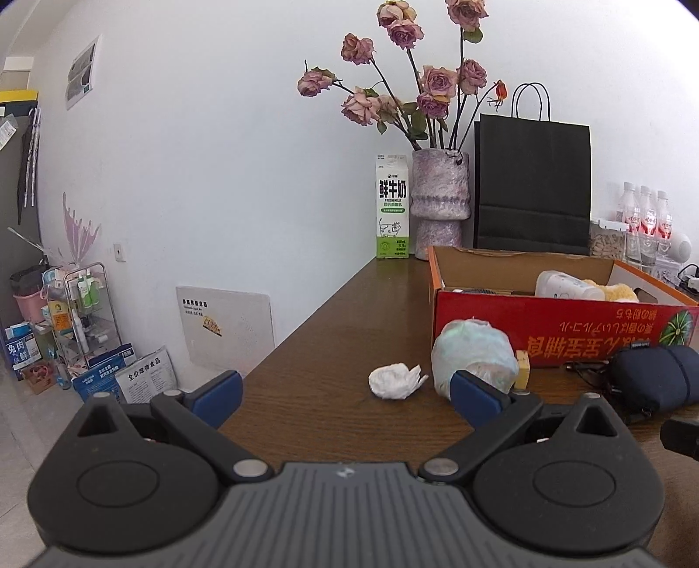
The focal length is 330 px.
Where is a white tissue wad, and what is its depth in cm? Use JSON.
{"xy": [395, 381], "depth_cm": 24.1}
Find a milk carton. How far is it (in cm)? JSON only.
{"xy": [392, 207], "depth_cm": 69.1}
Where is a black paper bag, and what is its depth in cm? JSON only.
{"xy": [530, 184], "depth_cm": 56.9}
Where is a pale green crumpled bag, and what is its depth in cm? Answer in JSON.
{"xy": [473, 356], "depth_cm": 21.1}
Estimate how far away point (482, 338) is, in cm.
22.2
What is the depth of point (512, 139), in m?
0.560
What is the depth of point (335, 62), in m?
0.706
